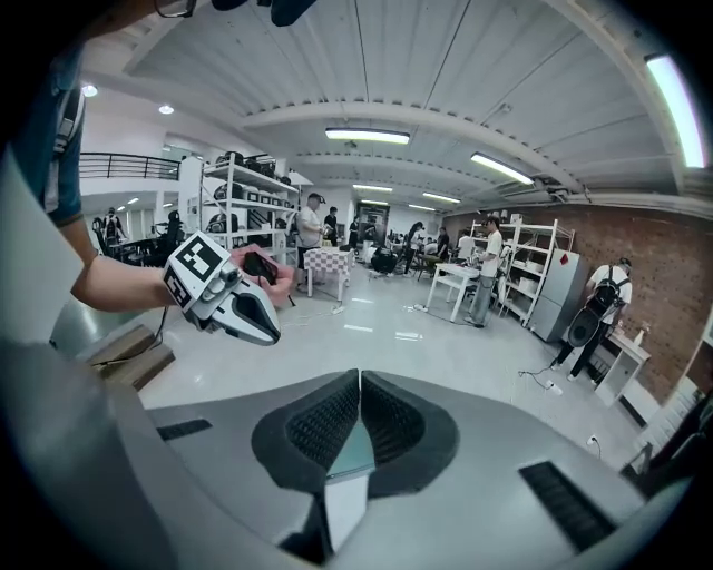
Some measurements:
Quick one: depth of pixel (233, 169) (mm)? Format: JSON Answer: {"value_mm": 2443}
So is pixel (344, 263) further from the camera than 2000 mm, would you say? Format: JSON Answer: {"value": true}
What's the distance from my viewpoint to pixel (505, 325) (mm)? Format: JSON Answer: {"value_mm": 3776}
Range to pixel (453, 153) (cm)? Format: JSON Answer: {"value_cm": 395.8}
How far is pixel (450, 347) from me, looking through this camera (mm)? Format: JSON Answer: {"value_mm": 2876}
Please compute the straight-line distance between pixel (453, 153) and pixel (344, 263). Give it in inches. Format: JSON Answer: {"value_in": 191.1}
